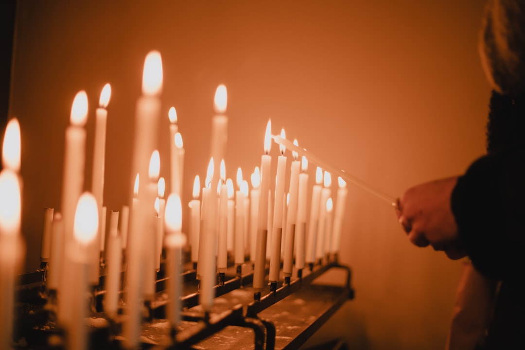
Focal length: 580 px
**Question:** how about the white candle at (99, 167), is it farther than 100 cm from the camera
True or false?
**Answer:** false

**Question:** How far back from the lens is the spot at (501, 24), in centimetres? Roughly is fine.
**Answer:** It's 81 cm away.

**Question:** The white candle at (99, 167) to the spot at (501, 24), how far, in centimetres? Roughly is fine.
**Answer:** Roughly 59 cm.

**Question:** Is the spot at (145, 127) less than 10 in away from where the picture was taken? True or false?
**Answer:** false

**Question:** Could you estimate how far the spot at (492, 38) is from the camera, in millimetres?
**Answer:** Estimated at 828 mm.

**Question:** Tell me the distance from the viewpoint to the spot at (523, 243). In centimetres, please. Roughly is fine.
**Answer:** Looks like 70 cm.

